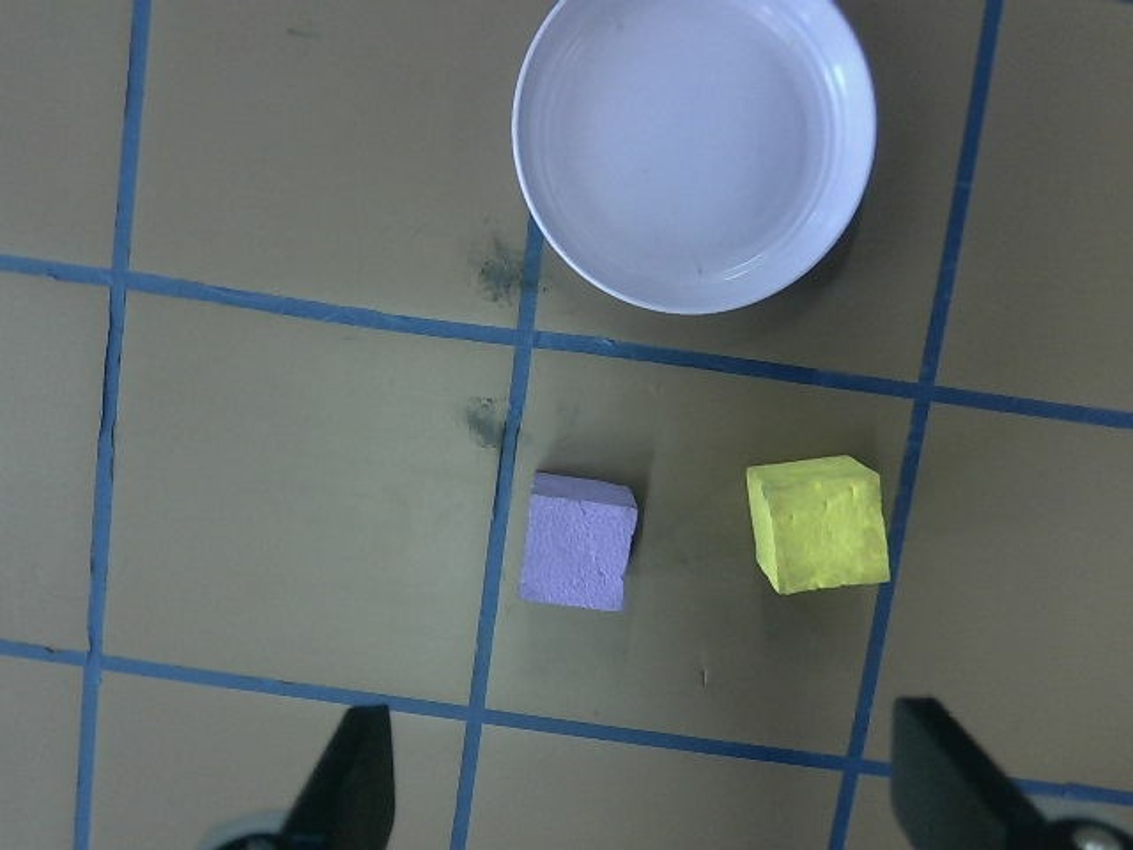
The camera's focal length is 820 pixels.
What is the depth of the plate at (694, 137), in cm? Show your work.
True size ≈ 19.5 cm
Edges: (514, 156), (871, 156)
Apparent size = 871 - 514 = 357 px
Distance from the camera = focal length * true size / apparent size = 820 * 19.5 / 357 = 44.8 cm
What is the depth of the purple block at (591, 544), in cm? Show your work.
True size ≈ 5.5 cm
Edges: (526, 535), (628, 550)
Apparent size = sqrt((628 - 526)^2 + (550 - 535)^2) = 103 px
Distance from the camera = focal length * true size / apparent size = 820 * 5.5 / 103 = 43.8 cm
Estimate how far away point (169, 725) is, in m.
0.52
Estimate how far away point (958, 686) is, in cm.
50.8
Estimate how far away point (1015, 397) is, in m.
0.49
